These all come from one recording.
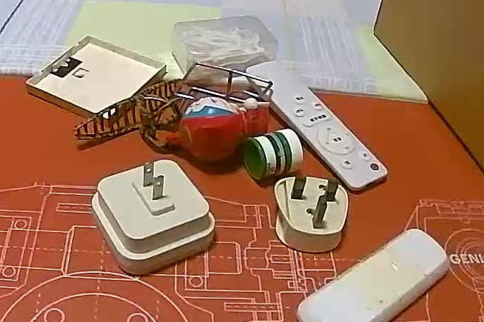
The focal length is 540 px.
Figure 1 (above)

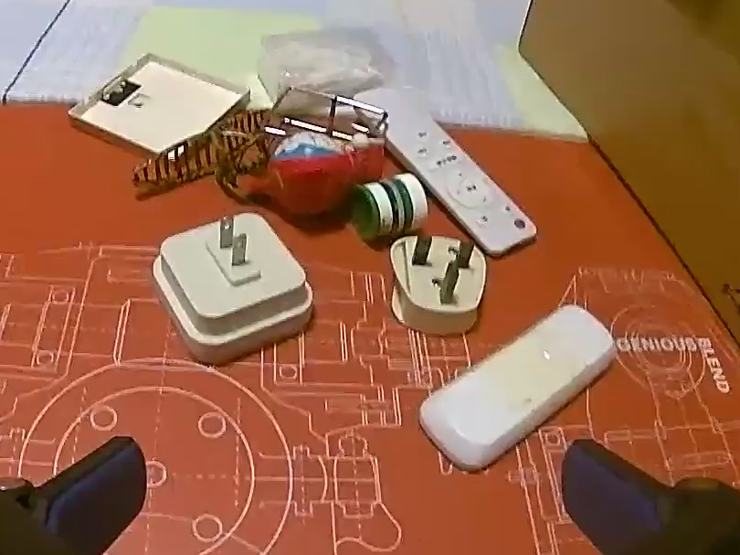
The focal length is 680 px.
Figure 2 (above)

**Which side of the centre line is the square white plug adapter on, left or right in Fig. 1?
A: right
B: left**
B: left

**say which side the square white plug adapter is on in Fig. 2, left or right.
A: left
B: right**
A: left

